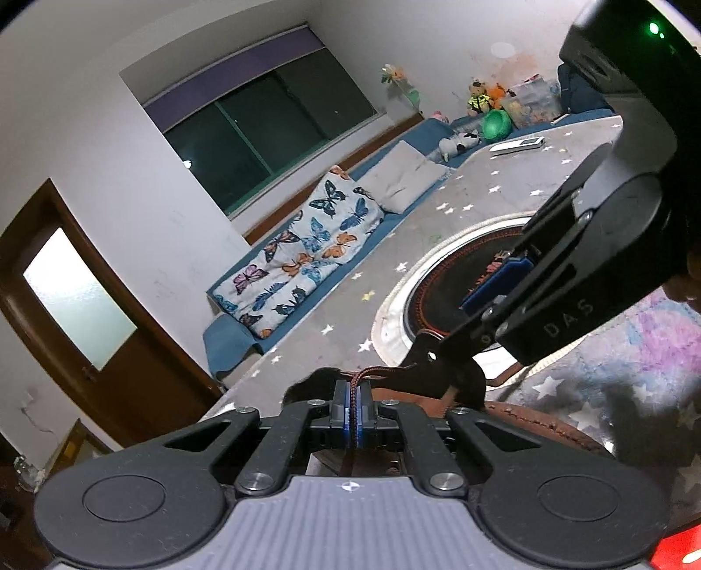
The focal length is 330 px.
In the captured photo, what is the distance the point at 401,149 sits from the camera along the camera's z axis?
2.161 metres

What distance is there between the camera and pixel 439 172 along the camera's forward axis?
6.785 feet

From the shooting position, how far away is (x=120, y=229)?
1614 millimetres

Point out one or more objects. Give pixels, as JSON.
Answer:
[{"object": "brown lace", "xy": [353, 385]}]

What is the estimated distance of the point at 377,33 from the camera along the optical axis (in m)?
2.164

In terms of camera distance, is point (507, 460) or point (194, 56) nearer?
point (507, 460)

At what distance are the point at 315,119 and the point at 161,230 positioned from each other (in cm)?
189.6

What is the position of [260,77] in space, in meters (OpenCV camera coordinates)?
(-0.885, -2.207, 2.469)

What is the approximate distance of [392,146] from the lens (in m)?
2.210

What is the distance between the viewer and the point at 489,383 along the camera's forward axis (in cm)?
24.9

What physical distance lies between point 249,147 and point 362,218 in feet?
4.686

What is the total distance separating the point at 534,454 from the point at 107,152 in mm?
2387

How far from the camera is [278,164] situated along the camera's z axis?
2.710 metres

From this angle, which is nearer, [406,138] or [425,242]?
[425,242]

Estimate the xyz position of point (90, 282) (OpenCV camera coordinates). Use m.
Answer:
(-1.850, -0.177, 1.753)

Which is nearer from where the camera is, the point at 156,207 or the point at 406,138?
the point at 156,207

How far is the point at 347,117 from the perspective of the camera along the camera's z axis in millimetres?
2933

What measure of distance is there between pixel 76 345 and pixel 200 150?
6.180ft
